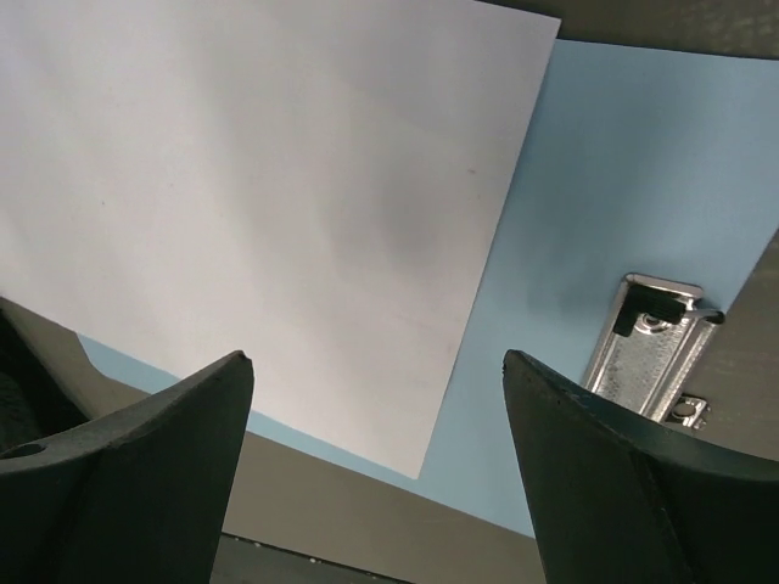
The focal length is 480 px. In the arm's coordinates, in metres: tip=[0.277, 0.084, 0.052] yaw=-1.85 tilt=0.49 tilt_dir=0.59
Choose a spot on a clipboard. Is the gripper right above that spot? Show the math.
Clipboard: at (633, 159)
Where the gripper would land: (418, 296)
Gap right in the picture ≈ 0.060 m
Gap up in the picture ≈ 0.060 m
Picture right, in the arm's axes = (cos(yaw), sin(yaw)) = (cos(-1.85), sin(-1.85)) = (-0.276, -0.961)
Picture up, in the arm's axes = (-sin(yaw), cos(yaw)) = (0.961, -0.276)
Move = gap right · picture right + gap up · picture up = 0.060 · (-0.276, -0.961) + 0.060 · (0.961, -0.276) = (0.041, -0.074) m
Goal = tip + move = (0.277, 0.084) + (0.041, -0.074) = (0.318, 0.010) m
Length of the move = √(0.041² + (-0.074)²) = 0.085 m
Lined up (within 0.02 m)? 0.085 ≥ 0.02, so no
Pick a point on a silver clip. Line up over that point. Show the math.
Silver clip: at (651, 347)
Where the gripper would land: (418, 296)
Gap right in the picture ≈ 0.081 m
Gap up in the picture ≈ 0.000 m
Picture right, in the arm's axes = (cos(yaw), sin(yaw)) = (cos(-1.85), sin(-1.85)) = (-0.276, -0.961)
Picture up, in the arm's axes = (-sin(yaw), cos(yaw)) = (0.961, -0.276)
Move = gap right · picture right + gap up · picture up = 0.081 · (-0.276, -0.961) + 0.000 · (0.961, -0.276) = (-0.022, -0.078) m
Goal = tip + move = (0.277, 0.084) + (-0.022, -0.078) = (0.255, 0.006) m
Length of the move = √((-0.022)² + (-0.078)²) = 0.081 m
Lined up before the move (within 0.02 m)? 0.081 ≥ 0.02, so no
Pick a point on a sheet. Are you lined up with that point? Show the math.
Sheet: at (269, 183)
Where the gripper would land: (418, 296)
Gap right in the picture ≈ -0.060 m
Gap up in the picture ≈ 0.037 m
Picture right, in the arm's axes = (cos(yaw), sin(yaw)) = (cos(-1.85), sin(-1.85)) = (-0.276, -0.961)
Picture up, in the arm's axes = (-sin(yaw), cos(yaw)) = (0.961, -0.276)
Move = gap right · picture right + gap up · picture up = -0.060 · (-0.276, -0.961) + 0.037 · (0.961, -0.276) = (0.052, 0.047) m
Goal = tip + move = (0.277, 0.084) + (0.052, 0.047) = (0.329, 0.131) m
Length of the move = √(0.052² + 0.047²) = 0.070 m
Lined up (within 0.02 m)? 0.070 ≥ 0.02, so no
